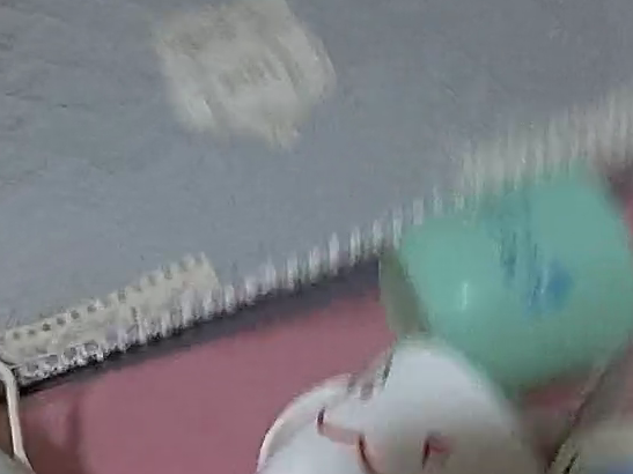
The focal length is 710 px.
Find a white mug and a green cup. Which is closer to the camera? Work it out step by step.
White mug: at (398, 468), depth ~ 20.8 cm
Green cup: at (527, 280), depth ~ 25.9 cm
Comparison: 20.8 < 25.9
Closer to the camera: white mug
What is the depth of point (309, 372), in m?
0.329
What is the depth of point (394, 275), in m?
0.289
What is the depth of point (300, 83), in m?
0.383
